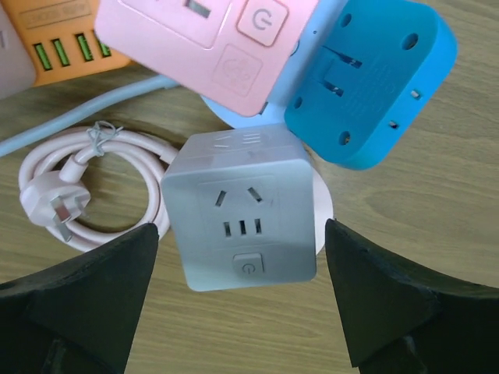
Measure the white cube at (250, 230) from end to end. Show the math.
Real size ≈ 7.9 cm
Edge pixels: (238, 129), (258, 286)
Apparent size = sqrt((258 - 238)^2 + (286 - 129)^2) = 158 px
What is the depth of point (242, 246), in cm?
13.3
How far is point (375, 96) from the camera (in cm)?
11.7
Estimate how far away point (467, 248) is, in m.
0.25
